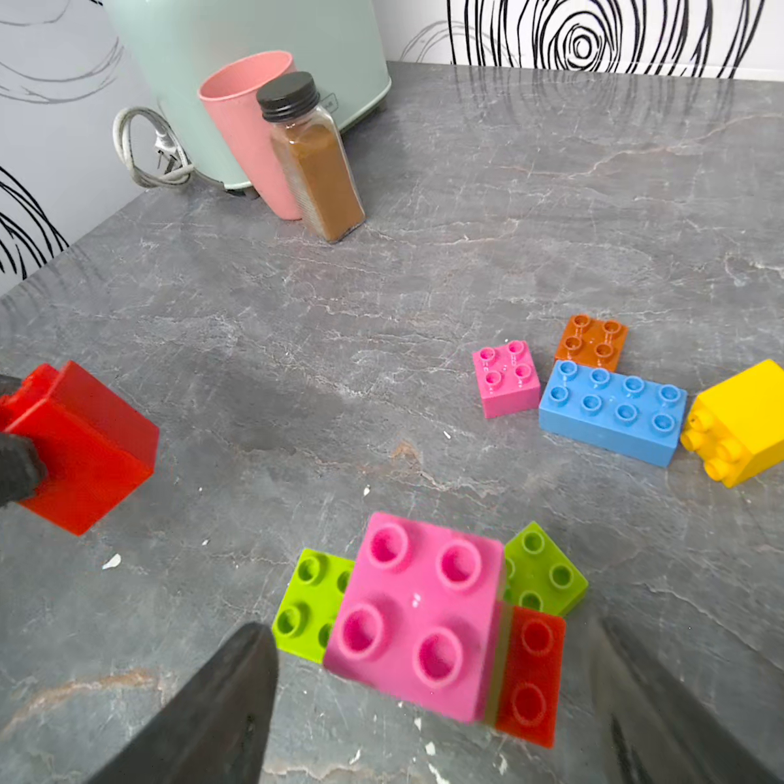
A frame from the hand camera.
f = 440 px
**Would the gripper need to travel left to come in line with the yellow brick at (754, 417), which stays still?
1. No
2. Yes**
1. No

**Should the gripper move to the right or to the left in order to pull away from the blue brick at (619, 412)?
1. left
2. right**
1. left

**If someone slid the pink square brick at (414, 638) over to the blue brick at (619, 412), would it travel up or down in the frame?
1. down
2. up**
2. up

